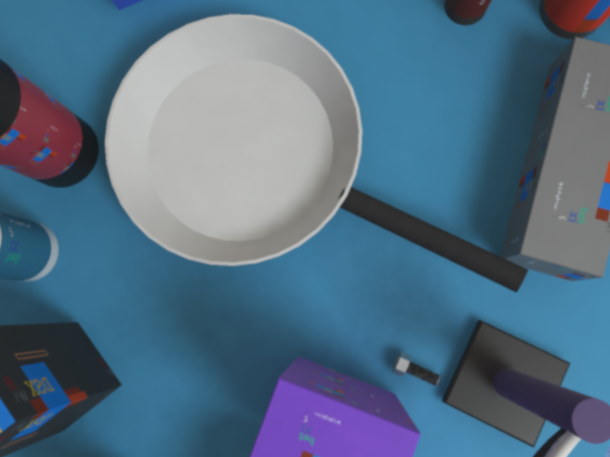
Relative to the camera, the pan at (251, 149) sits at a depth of 60 cm.
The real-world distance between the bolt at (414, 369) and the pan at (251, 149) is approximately 26 cm.
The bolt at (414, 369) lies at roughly 55 cm from the camera.
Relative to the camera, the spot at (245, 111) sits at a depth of 60 cm.
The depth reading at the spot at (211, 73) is 61 cm.
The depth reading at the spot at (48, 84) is 62 cm.
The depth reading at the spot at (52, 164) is 54 cm.
